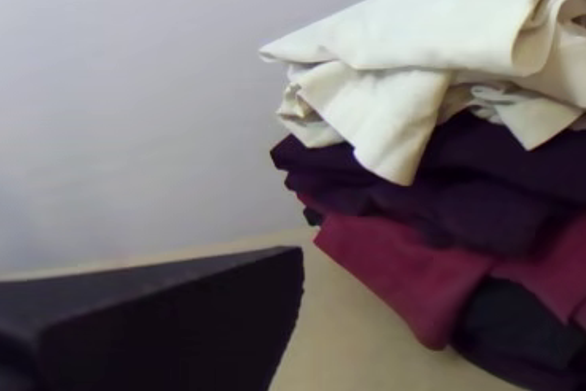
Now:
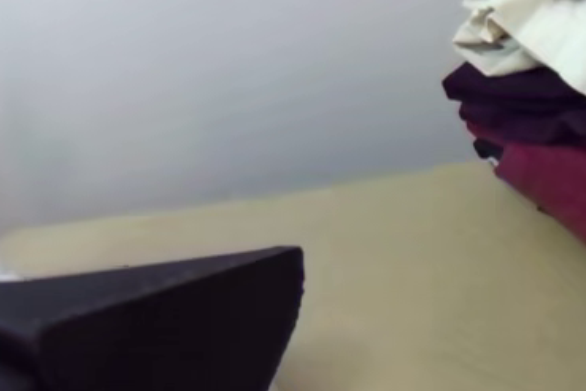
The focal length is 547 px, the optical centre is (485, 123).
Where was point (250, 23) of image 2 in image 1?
[102, 86]
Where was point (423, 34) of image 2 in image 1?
[263, 100]
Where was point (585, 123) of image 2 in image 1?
[387, 196]
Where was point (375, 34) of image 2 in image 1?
[218, 100]
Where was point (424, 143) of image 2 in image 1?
[268, 208]
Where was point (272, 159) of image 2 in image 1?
[126, 223]
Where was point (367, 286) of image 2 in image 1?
hidden
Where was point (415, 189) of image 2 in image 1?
hidden
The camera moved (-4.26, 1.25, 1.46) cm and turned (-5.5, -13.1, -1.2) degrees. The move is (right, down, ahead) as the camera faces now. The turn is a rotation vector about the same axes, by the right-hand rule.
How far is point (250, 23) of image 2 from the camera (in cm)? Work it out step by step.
In image 1: (102, 86)
Lens distortion: too large to triangulate
Estimated depth ≈ 61.6 cm
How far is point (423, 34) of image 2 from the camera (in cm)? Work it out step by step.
In image 1: (263, 100)
Lens distortion: too large to triangulate
Estimated depth ≈ 60.9 cm
